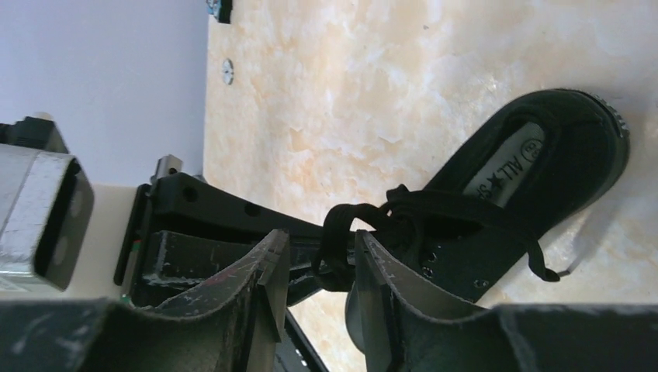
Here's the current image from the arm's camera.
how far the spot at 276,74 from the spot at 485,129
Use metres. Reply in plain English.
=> The distance separating the spot at 276,74 and the spot at 485,129 is roughly 0.303 m.
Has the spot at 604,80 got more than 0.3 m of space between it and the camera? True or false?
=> false
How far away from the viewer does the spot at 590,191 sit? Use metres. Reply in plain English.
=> The spot at 590,191 is at a depth of 0.144 m.
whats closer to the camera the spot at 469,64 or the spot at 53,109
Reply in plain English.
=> Of the spot at 53,109 and the spot at 469,64, the one nearer the lens is the spot at 469,64.
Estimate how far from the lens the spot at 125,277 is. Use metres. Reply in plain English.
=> Measured from the camera, the spot at 125,277 is 0.145 m away.
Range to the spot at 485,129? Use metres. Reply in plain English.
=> Measured from the camera, the spot at 485,129 is 0.179 m away.
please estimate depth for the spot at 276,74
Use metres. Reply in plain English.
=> The spot at 276,74 appears at a camera distance of 0.418 m.
